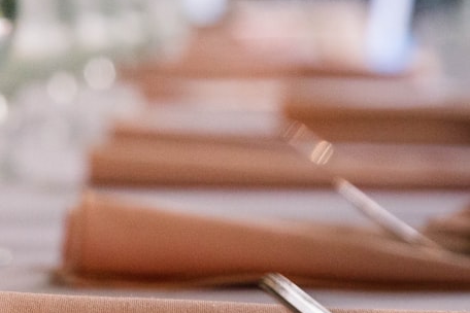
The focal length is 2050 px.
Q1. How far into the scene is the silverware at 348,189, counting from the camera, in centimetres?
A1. 84.6

